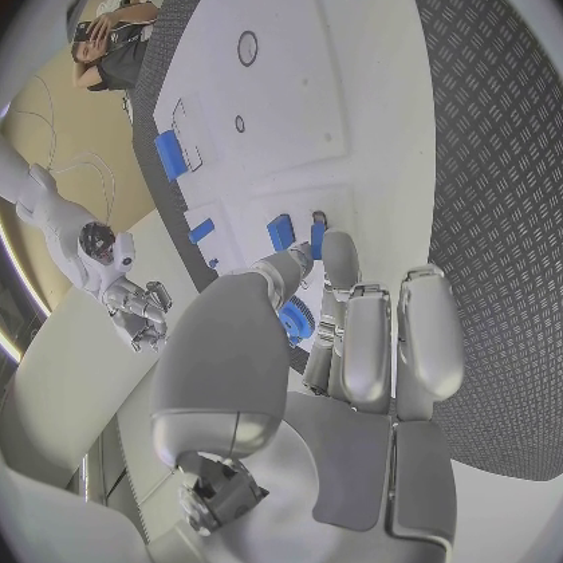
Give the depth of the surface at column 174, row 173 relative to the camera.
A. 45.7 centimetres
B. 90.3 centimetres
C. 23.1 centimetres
C.
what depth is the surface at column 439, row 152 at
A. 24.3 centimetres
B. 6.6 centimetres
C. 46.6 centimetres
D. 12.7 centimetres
B.
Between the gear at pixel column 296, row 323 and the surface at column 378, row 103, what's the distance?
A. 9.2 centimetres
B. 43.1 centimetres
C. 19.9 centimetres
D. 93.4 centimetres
C.
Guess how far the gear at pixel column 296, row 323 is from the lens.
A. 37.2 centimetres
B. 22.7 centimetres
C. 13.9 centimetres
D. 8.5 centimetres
B.
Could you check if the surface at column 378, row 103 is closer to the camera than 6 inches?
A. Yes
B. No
A.
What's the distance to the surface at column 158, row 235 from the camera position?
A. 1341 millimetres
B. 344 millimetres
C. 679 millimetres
A.
